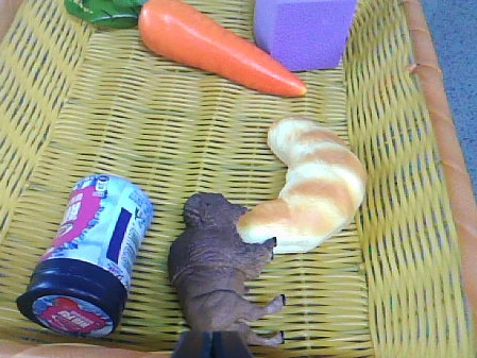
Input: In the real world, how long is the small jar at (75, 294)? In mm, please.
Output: 88
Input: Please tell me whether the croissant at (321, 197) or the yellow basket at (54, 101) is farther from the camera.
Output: yellow basket
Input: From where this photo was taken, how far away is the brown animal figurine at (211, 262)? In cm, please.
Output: 28.2
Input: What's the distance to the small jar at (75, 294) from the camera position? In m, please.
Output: 0.242
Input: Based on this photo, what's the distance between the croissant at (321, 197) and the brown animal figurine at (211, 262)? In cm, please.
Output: 7.7
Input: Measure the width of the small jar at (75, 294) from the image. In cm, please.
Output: 4.2
